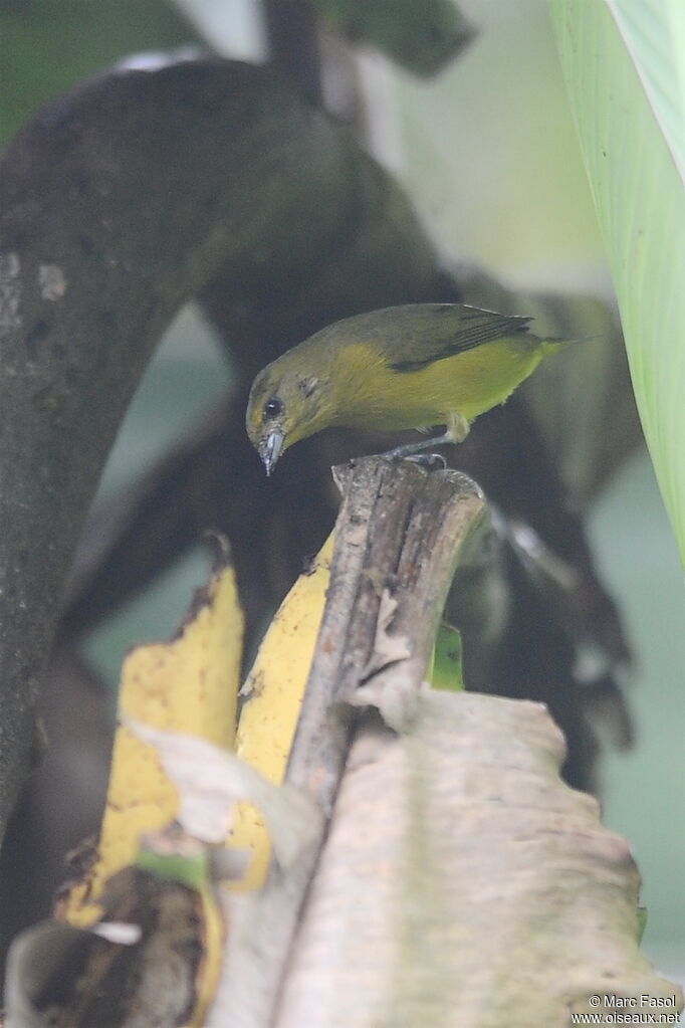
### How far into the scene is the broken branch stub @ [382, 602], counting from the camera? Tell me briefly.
The broken branch stub @ [382, 602] has a depth from the camera of 14.1 inches.

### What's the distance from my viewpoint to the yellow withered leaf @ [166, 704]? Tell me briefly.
Looking through the camera, the yellow withered leaf @ [166, 704] is about 15.5 inches away.

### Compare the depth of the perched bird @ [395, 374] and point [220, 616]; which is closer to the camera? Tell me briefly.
Measured from the camera, the closer of the perched bird @ [395, 374] and point [220, 616] is point [220, 616].

